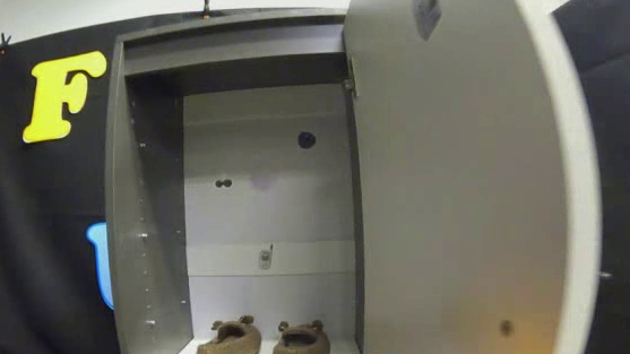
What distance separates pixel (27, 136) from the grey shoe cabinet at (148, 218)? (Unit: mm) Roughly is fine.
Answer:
About 577 millimeters.
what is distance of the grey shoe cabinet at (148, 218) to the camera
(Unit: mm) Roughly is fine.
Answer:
About 541 millimeters.
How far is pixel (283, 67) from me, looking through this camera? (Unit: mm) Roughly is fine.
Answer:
About 586 millimeters.
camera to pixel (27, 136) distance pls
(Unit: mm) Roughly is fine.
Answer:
About 762 millimeters.
